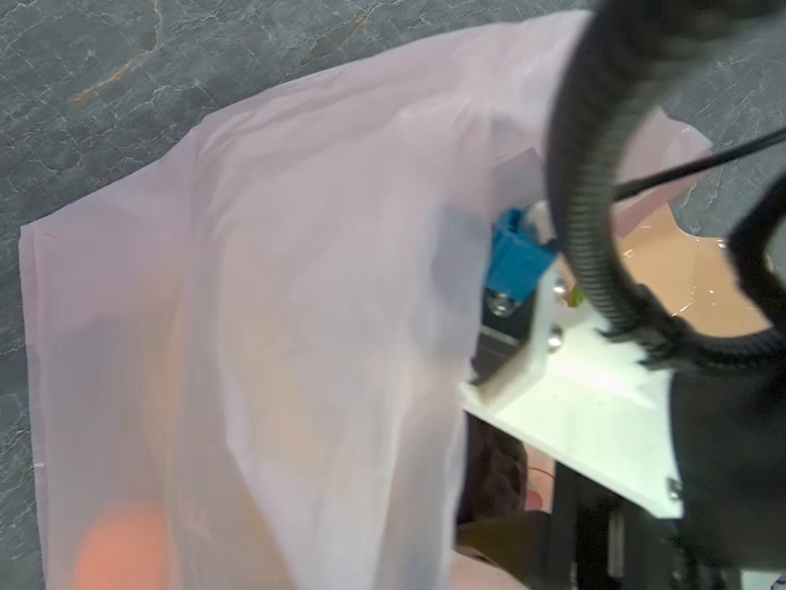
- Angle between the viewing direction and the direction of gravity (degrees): 20 deg
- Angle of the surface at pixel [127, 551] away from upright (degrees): 87 deg
